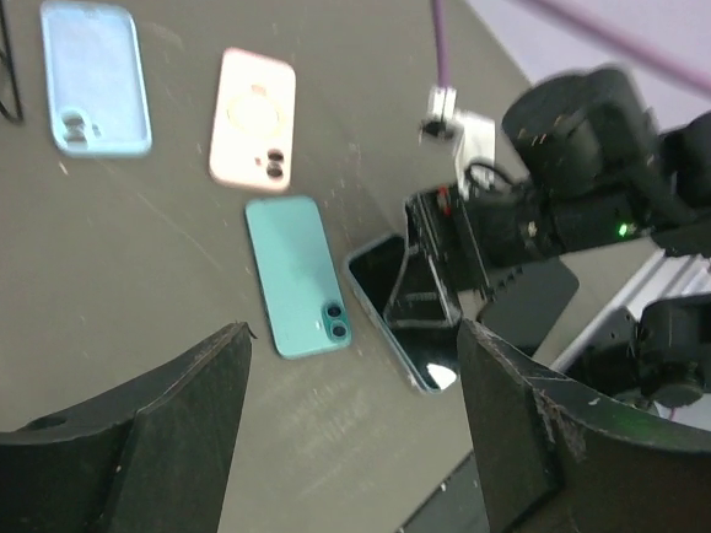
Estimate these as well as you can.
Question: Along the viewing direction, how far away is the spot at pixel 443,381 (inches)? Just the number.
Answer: 17.6

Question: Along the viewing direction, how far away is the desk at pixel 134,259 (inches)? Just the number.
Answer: 15.2

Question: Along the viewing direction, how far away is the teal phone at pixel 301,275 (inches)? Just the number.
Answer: 17.0

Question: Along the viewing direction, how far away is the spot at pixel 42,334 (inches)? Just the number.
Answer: 13.5

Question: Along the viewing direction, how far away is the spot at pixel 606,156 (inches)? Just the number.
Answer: 10.9

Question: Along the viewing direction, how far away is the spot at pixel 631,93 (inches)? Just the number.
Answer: 10.4

